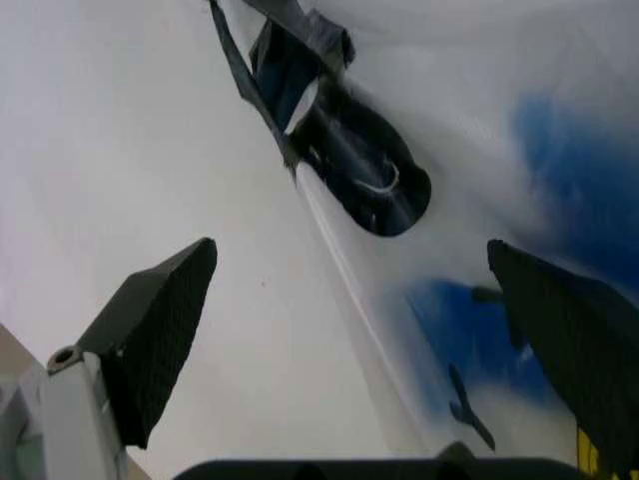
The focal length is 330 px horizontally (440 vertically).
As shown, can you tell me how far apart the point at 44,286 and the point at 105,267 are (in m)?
0.216

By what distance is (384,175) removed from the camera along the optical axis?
5.74 inches

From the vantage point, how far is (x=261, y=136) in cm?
18.7

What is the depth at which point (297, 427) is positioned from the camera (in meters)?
0.308

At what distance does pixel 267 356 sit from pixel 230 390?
0.292ft

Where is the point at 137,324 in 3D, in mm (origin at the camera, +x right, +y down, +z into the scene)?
(-41, 14, 75)

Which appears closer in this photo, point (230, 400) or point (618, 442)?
point (618, 442)

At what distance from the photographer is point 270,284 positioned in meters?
0.239

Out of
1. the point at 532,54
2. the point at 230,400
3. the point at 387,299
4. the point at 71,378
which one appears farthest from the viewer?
the point at 230,400

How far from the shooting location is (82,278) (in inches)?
15.94

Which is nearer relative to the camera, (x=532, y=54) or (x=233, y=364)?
(x=532, y=54)

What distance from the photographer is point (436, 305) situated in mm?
176

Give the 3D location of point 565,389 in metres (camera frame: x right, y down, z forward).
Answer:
(0.068, 0.030, 0.086)

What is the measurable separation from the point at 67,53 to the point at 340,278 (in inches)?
9.24

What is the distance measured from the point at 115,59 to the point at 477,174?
0.754 ft

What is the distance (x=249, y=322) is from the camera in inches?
10.70

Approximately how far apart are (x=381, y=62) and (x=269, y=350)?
19.8cm

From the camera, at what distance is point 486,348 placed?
171 mm

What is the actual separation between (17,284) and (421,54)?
0.699 metres

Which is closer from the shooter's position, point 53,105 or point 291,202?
point 291,202

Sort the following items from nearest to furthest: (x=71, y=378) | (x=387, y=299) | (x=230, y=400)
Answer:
(x=71, y=378), (x=387, y=299), (x=230, y=400)

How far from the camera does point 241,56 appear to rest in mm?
167

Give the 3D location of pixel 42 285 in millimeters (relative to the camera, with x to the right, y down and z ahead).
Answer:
(-416, 49, 490)
